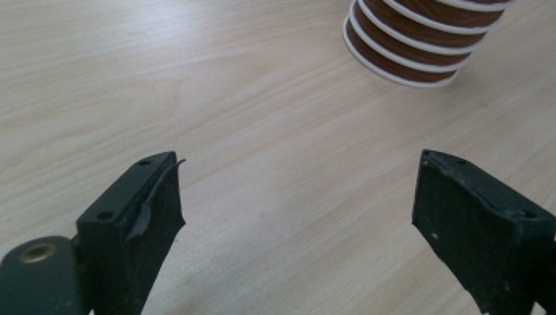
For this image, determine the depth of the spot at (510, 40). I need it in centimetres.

29.8

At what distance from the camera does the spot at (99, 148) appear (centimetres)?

16.0

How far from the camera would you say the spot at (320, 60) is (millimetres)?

230

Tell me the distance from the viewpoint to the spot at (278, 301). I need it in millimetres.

140

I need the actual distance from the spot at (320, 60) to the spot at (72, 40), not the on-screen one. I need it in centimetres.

15.4

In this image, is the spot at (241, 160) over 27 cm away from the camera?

No.

